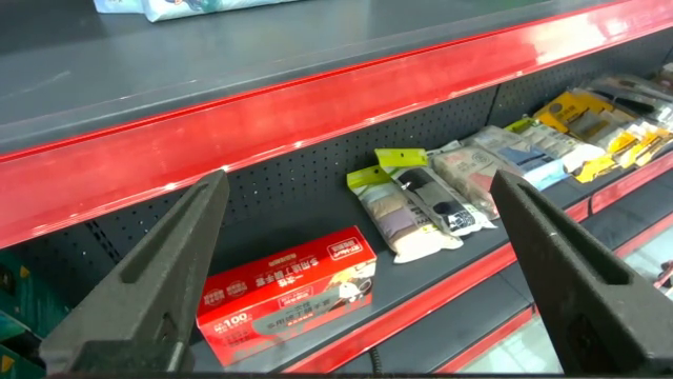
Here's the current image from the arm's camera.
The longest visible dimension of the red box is 24.1 cm.
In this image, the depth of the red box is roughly 44.2 cm.
